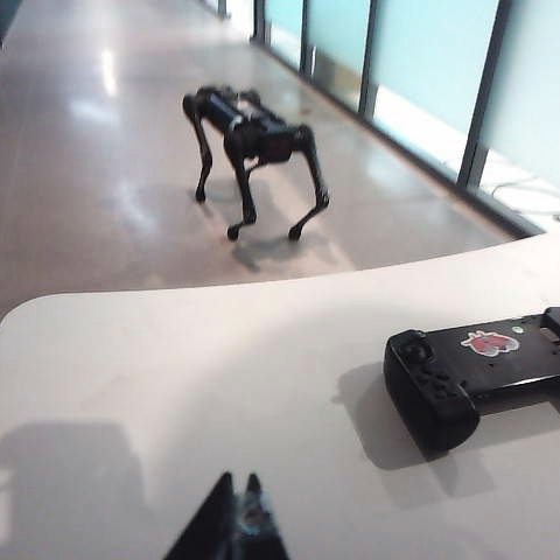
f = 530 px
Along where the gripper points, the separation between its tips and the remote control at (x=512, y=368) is 29.9 centimeters.
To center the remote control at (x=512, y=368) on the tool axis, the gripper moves 19.8 centimeters to the right and 20.6 centimeters down.
